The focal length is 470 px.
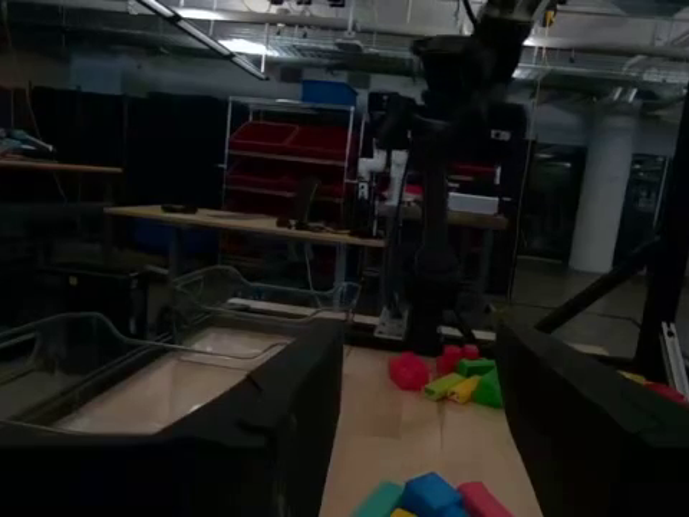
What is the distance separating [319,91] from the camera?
3.96 metres

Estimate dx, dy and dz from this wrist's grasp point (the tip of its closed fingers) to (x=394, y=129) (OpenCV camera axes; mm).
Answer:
(35, -158, 390)

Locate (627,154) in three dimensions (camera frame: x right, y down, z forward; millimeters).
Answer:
(2776, -1022, 4330)

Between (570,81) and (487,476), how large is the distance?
4.84m

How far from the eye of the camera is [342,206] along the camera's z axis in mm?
3417

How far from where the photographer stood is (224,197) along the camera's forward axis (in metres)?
3.54

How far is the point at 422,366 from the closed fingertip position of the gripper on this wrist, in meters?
0.54

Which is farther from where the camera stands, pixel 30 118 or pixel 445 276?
pixel 30 118

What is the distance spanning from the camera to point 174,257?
11.509ft

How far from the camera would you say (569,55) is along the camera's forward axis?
430.9 centimetres

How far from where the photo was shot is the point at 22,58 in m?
4.53

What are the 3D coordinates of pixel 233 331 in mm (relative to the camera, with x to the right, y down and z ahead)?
(-184, 121, 793)

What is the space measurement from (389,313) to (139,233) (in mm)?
3135

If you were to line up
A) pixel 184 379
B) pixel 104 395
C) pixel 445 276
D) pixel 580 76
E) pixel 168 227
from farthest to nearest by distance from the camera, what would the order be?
pixel 580 76
pixel 168 227
pixel 445 276
pixel 184 379
pixel 104 395

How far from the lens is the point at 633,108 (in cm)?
432.0

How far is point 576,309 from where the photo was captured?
2.344 ft

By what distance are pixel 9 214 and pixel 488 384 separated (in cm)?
347.5

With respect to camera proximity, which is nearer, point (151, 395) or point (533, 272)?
point (151, 395)

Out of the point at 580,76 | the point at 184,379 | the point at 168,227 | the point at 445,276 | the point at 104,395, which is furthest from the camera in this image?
the point at 580,76

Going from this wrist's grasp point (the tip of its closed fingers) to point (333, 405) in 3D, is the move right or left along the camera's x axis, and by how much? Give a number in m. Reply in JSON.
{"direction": "left", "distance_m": 0.021}

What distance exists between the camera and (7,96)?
4.51m

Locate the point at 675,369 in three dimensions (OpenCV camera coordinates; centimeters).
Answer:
(48.9, 16.5, 64.4)

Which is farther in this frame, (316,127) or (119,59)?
(119,59)

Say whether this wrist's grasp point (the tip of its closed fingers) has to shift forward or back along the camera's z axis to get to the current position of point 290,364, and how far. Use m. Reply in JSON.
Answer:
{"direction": "back", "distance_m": 0.027}

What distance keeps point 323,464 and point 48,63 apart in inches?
220.62

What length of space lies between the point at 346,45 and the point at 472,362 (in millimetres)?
4499

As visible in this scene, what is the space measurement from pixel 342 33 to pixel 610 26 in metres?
2.38
